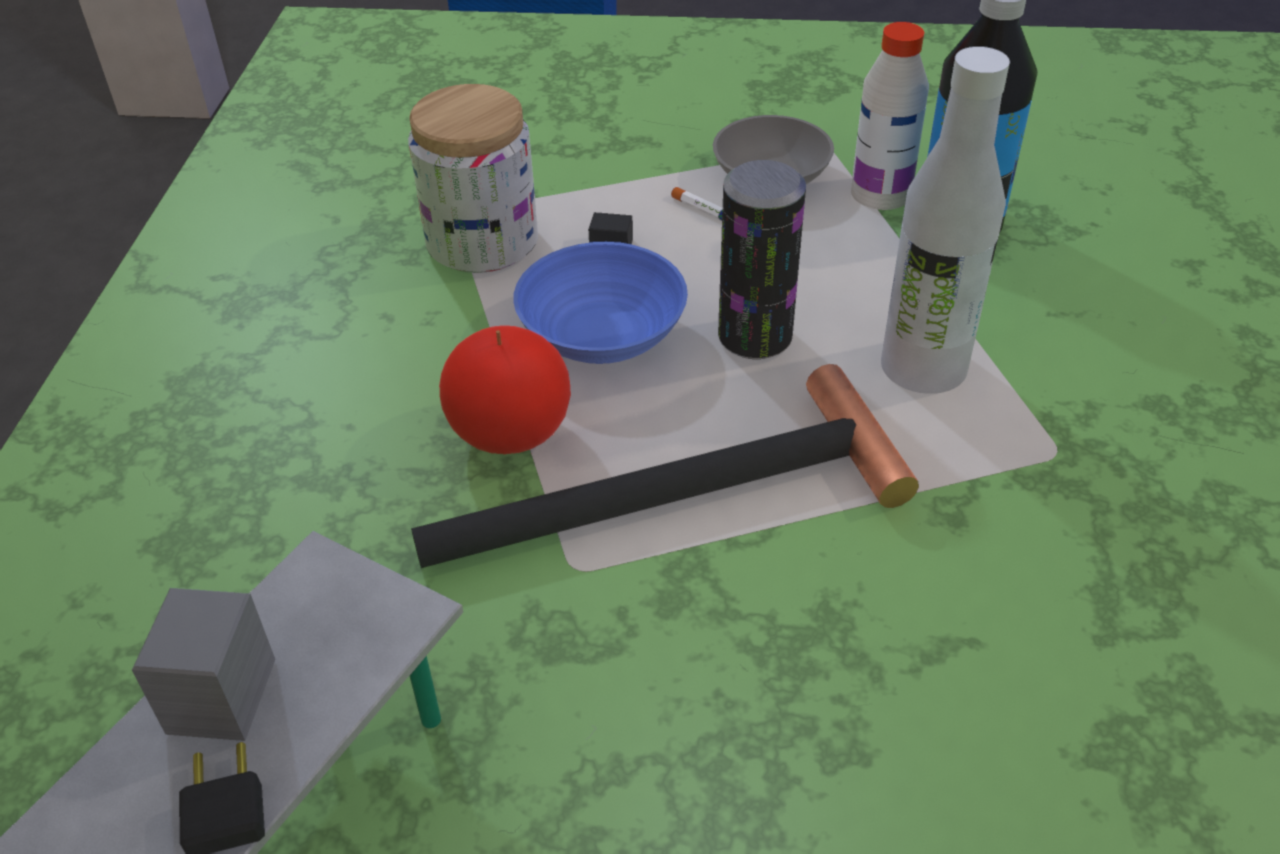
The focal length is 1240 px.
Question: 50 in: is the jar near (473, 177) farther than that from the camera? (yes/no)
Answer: no

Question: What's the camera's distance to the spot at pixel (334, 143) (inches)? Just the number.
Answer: 42.9

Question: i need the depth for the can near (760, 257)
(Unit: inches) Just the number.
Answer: 31.8

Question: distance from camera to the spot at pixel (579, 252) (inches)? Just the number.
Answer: 35.9

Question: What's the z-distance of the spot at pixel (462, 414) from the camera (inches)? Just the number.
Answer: 30.3

